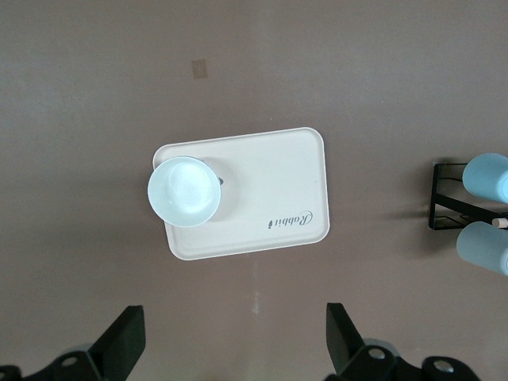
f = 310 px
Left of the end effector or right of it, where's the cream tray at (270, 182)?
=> Right
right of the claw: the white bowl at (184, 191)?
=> No
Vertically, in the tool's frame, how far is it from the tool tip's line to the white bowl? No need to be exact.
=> 32 millimeters up
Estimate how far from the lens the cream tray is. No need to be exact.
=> About 573 millimeters
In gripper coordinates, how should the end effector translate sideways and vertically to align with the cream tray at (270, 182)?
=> 35 millimeters right, 47 millimeters up
